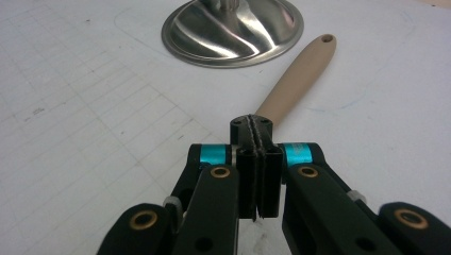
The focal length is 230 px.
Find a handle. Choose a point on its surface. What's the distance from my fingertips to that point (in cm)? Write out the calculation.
Where the fingertips would meet: at (243, 140), depth ~ 11.2 cm
Handle: at (304, 71), depth ~ 17.2 cm
Forward = object depth - fingertip depth = 17.2 - 11.2 = 6.0 cm
Right of the fingertips ~ 5.0 cm
Down from the fingertips ~ -4.8 cm
Straight-line distance = sqrt(forward**2 + right**2 + down**2) = sqrt(6.0**2 + 5.0**2 + (-4.8)**2) = 9.2 cm
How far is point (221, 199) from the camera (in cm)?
5.8
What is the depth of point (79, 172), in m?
0.148
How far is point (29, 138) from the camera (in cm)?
16.9
